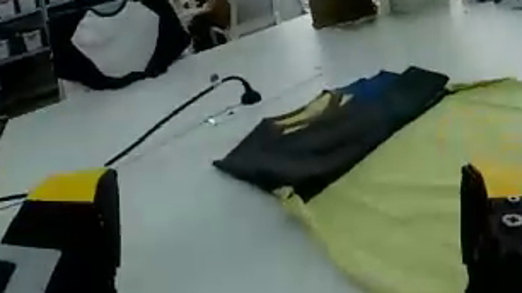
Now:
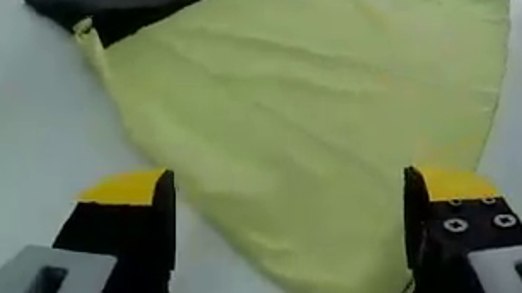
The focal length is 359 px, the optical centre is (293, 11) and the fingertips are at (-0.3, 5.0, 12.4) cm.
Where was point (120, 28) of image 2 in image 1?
[313, 188]
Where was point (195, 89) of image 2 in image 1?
[384, 230]
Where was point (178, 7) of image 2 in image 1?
[354, 163]
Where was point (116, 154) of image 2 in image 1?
out of view
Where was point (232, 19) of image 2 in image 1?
[400, 167]
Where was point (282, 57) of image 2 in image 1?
[443, 193]
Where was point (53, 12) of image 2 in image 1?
[253, 179]
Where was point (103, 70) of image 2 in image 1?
[310, 222]
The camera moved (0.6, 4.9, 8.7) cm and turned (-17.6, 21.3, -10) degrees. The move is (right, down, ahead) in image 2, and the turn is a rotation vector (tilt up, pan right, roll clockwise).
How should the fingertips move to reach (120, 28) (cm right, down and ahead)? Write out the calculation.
Same point in image 1: (313, 188)
Lens distortion: too large to triangulate
Depth ~ 25.3 cm
Right of the camera ~ -13.4 cm
Down from the camera ~ 1.2 cm
From the fingertips = (right, down, depth) - fingertips = (-13.4, 1.2, 25.3) - (-0.3, 5.0, 12.4) = (-13.1, -3.8, 12.9) cm
Would the fingertips close on that exact spot? no
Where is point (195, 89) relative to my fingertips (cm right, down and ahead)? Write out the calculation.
Same point in image 1: (384, 230)
Lens distortion: too large to triangulate
Depth ~ 20.8 cm
Right of the camera ~ -6.0 cm
Down from the camera ~ 4.7 cm
From the fingertips = (right, down, depth) - fingertips = (-6.0, 4.7, 20.8) - (-0.3, 5.0, 12.4) = (-5.7, -0.3, 8.4) cm
Would the fingertips close on that exact spot? no
